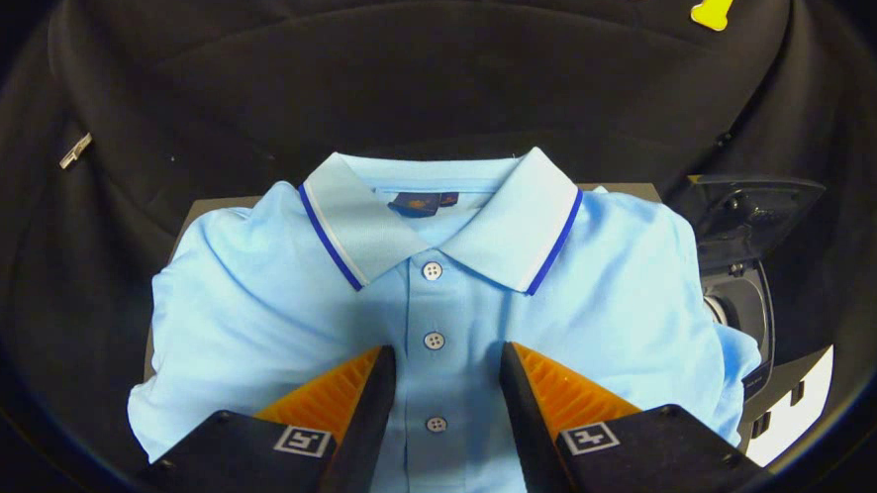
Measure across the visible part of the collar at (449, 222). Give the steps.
Physical span ≈ 14.7 cm
Edges: (314, 226), (573, 220)
Apparent span = sqrt((573 - 314)^2 + (226 - 220)^2) = 259 px
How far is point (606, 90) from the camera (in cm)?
59.6
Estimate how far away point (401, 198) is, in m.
0.200
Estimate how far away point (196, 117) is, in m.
0.501
